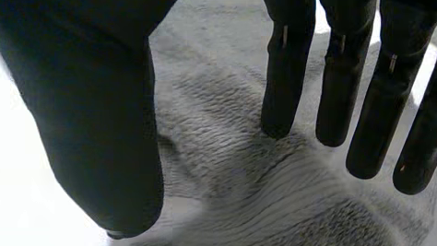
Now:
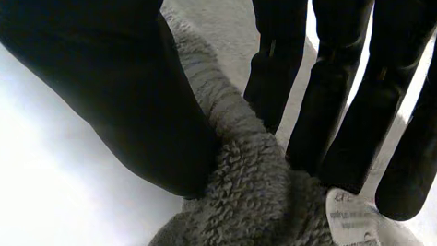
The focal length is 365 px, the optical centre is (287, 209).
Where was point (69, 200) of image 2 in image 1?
[56, 197]
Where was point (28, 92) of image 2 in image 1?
out of view
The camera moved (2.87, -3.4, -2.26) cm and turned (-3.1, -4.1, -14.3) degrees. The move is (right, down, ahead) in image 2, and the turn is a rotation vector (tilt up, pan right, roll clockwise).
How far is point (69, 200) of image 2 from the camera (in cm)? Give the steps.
Match in image 1: (56, 197)
Lens distortion: small
Corrected for the turn = (56, 197) rotated by (3.1, 4.1, 14.3) degrees = (101, 127)
Parallax in y = 127 - 200 = -73 px
Pixels from centre = 127 - 209 = -82 px
Depth = (focal length * move down - pixels from centre * move ahead) / parallax = (365 * (-3.4) - (-82) * (-2.26)) / (-73) = (-1241 - 185.32) / (-73) = -1426.32 / (-73) = 19.5 cm
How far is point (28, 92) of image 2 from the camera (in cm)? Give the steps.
Match in image 1: out of view, so can't triangulate
Estimated depth ≈ 21.5 cm
